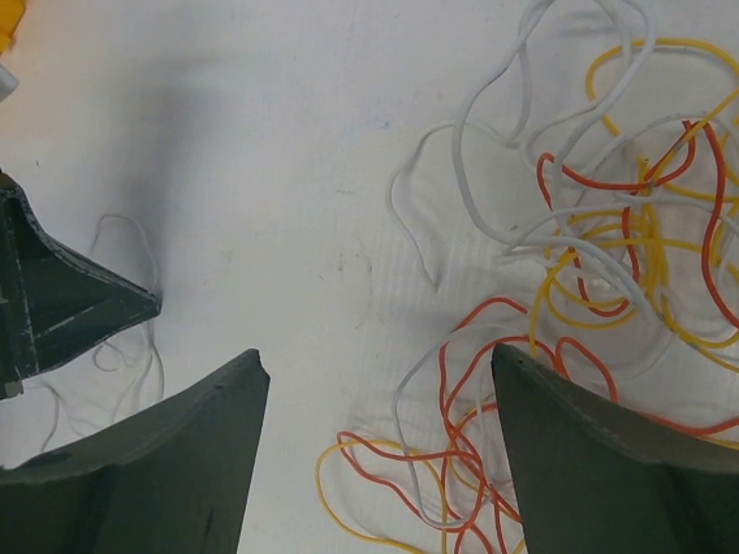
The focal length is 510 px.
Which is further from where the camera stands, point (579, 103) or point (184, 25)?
point (184, 25)

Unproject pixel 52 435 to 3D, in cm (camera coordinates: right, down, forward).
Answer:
(-24.6, 12.3, 39.2)

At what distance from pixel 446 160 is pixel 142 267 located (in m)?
0.22

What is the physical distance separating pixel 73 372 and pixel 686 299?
392 millimetres

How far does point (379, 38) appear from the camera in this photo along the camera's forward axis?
236 millimetres

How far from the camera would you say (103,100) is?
0.35 metres

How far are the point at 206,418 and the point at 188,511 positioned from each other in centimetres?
1.7

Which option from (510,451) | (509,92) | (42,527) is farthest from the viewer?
(509,92)

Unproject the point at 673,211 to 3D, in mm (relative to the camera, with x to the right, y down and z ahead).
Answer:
(104, -23, 171)

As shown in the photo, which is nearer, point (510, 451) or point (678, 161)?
point (510, 451)

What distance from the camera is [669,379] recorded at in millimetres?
170

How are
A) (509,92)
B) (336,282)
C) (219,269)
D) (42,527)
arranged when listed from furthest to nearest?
1. (219,269)
2. (336,282)
3. (509,92)
4. (42,527)

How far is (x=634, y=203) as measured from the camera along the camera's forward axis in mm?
174

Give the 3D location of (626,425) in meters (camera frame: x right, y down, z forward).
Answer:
(0.044, 0.026, 0.084)

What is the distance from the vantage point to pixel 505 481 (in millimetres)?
201

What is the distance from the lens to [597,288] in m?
0.18

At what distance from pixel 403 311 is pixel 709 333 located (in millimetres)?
117

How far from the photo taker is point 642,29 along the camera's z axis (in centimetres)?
17.8

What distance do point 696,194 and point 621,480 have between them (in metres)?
0.14

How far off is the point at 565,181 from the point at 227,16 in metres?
0.21

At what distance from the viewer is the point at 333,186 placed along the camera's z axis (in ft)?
0.82

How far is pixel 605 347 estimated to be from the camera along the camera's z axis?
0.18 metres

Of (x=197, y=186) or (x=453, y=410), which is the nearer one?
(x=453, y=410)
